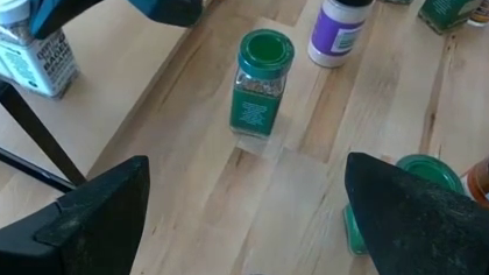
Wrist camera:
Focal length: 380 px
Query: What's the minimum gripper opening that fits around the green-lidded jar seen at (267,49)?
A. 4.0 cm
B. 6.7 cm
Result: A
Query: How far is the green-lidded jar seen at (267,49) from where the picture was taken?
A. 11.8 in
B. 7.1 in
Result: A
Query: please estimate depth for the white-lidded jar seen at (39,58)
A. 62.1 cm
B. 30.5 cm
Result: B
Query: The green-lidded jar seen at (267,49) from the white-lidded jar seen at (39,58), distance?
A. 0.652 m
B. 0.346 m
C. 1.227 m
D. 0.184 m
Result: D
